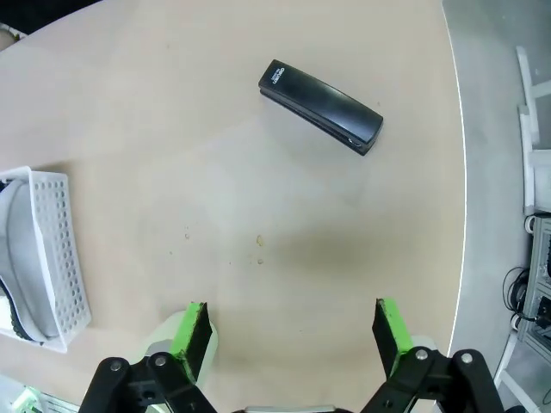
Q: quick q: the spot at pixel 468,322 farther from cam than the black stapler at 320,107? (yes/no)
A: Yes.
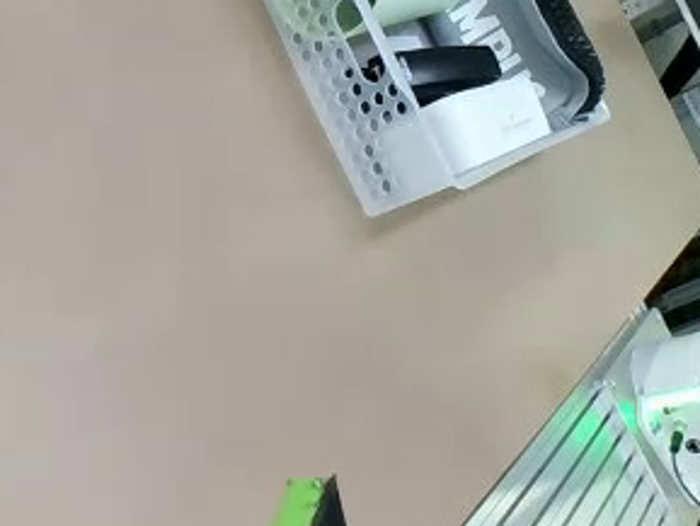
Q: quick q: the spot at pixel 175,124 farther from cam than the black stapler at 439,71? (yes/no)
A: No.
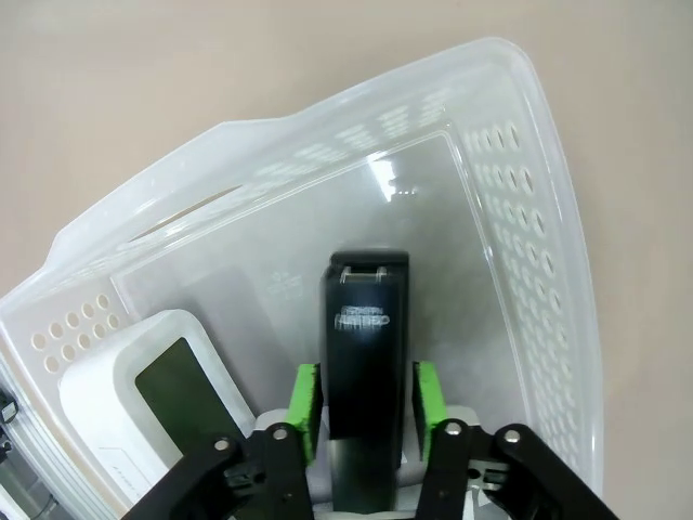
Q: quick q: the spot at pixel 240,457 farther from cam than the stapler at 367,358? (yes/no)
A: No.
